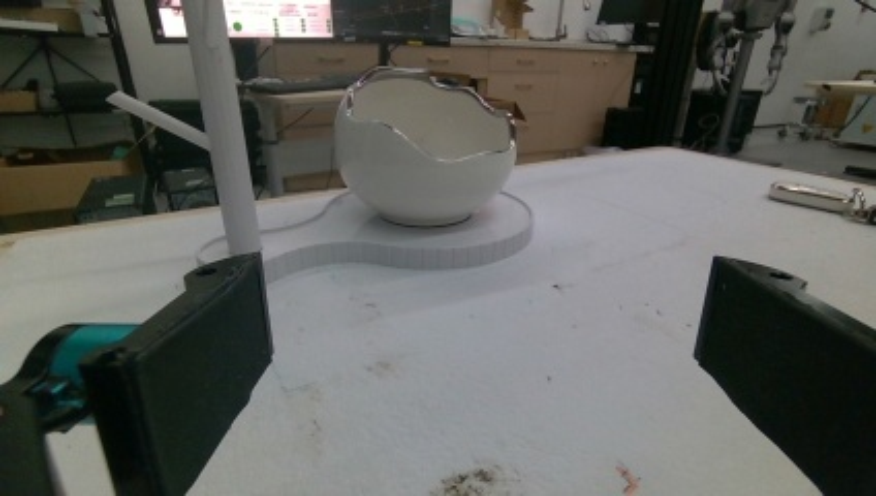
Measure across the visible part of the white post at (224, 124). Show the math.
Real span ≈ 1.9 cm
Edges: (206, 128), (240, 122)
Span in pixels = √((240 - 206)² + (128 - 122)²) = 35 px
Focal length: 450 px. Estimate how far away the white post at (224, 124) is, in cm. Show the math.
Depth = focal length × real span / span in pixels = 450 × 1.9 / 35 = 24.4 cm
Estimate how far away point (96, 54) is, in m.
2.472
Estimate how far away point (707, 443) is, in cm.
16.9
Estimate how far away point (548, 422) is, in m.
0.178
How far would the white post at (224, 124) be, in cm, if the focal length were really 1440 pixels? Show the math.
Depth = focal length × real span / span in pixels = 1440 × 1.9 / 35 = 78.2 cm
